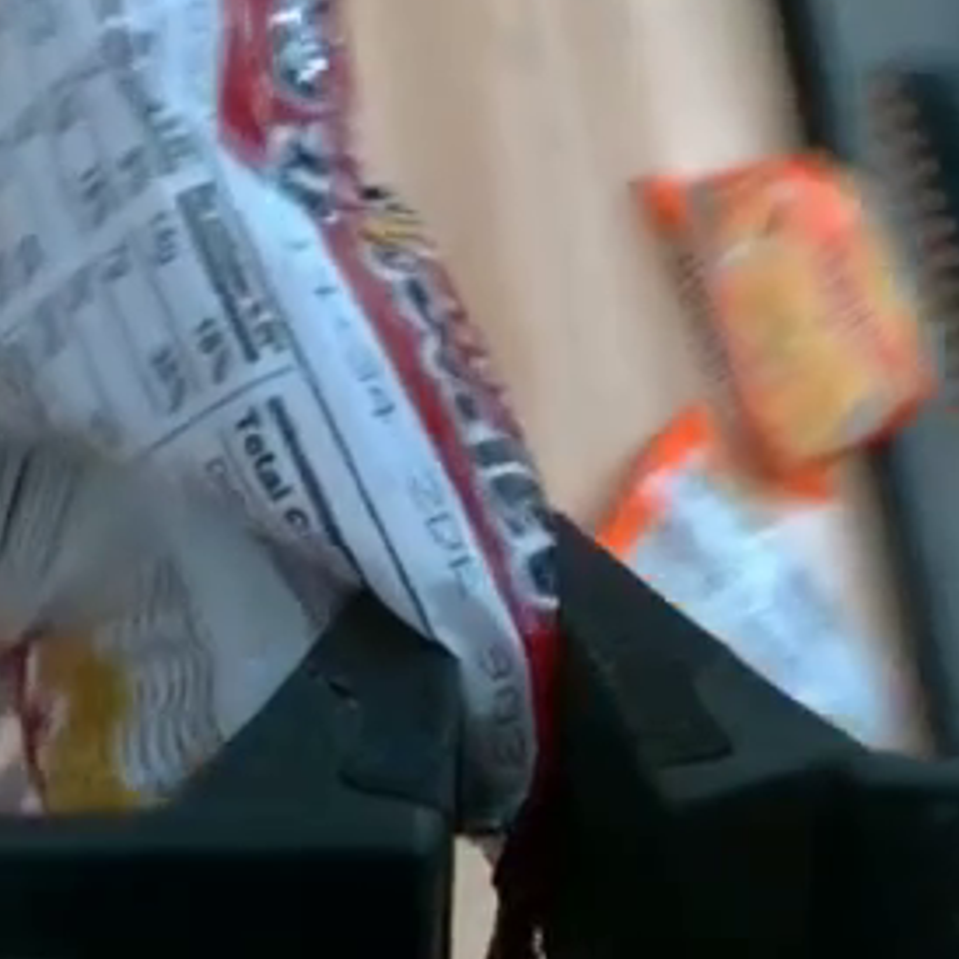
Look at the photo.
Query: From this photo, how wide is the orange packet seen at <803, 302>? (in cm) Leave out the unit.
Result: 8.1
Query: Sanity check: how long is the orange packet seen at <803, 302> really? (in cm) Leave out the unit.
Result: 12.0
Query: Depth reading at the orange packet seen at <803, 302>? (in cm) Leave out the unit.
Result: 44.8
